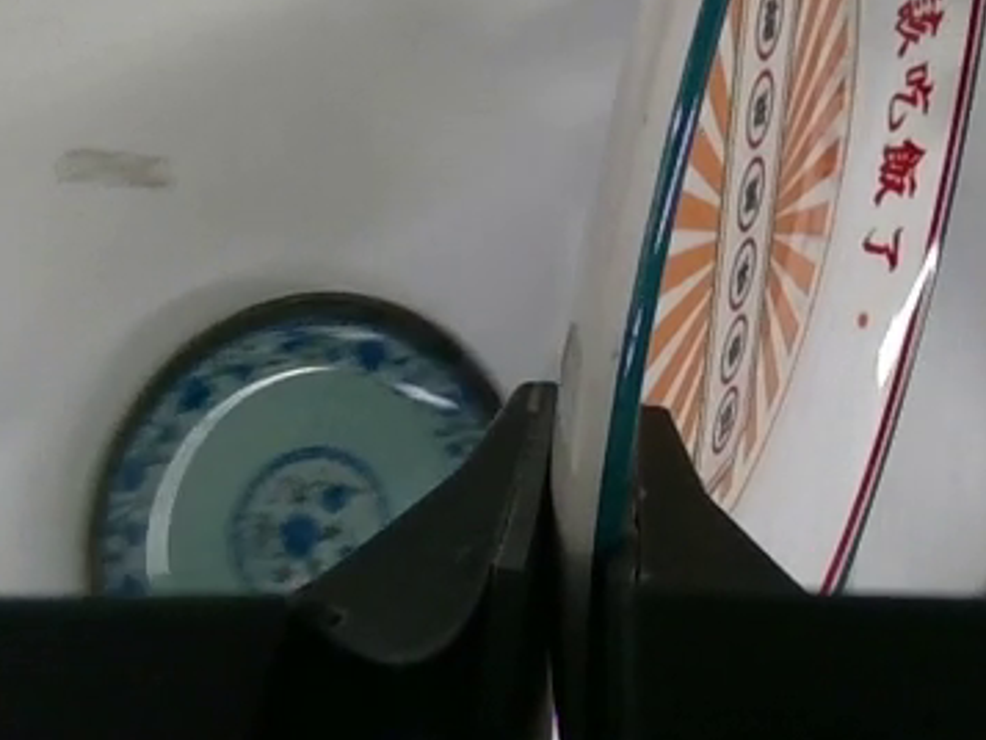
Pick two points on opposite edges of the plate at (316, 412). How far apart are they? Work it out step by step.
True span ≈ 12.8 cm
Edge pixels: (101, 587), (427, 322)
Span in the image = √((427 − 101)² + (587 − 322)²) = 420 px
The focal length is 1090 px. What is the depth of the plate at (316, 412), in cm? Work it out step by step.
Depth = focal length × true span ÷ span in the image = 1090 × 12.8 ÷ 420 = 33.2 cm
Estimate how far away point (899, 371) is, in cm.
24.2
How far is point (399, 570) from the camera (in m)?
0.084
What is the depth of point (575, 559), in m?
0.099
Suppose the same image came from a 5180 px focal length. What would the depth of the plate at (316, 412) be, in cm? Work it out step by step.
Depth = focal length × true span ÷ span in the image = 5180 × 12.8 ÷ 420 = 157.9 cm
